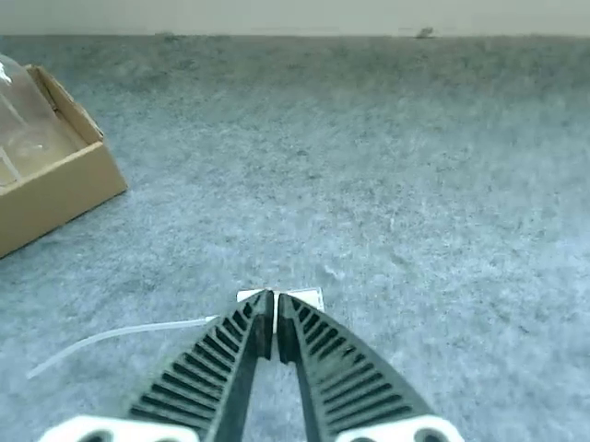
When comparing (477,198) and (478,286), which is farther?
(477,198)

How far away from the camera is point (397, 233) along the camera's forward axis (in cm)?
23.6

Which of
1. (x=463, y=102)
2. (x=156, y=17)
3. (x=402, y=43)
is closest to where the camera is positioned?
(x=463, y=102)

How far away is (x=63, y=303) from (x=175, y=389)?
177 mm

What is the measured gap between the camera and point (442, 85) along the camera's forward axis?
1.065 feet

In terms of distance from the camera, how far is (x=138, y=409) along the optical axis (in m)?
0.08

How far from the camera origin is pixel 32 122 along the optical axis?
9.68 inches

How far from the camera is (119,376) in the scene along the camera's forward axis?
7.77 inches

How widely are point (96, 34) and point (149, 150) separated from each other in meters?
0.24

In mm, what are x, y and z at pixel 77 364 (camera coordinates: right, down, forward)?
(-111, 70, 203)

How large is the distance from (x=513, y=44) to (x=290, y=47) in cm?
19.3

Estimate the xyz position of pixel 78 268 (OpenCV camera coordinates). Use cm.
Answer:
(-13.2, 2.7, 24.2)

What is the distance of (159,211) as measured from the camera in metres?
0.27

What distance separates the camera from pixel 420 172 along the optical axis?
26.6 centimetres

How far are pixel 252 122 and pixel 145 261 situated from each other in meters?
0.14

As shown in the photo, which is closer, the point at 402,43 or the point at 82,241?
the point at 82,241

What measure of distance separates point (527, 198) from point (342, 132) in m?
0.13

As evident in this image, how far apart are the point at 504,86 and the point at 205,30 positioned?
29.2 cm

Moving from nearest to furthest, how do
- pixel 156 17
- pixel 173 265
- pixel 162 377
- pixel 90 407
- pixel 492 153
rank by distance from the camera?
pixel 162 377, pixel 90 407, pixel 173 265, pixel 492 153, pixel 156 17

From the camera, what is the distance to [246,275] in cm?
22.7

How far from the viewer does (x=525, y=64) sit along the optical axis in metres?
0.33

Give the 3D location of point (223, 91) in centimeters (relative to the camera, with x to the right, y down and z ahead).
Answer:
(-7.0, -11.1, 35.5)

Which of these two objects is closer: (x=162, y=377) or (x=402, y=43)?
(x=162, y=377)
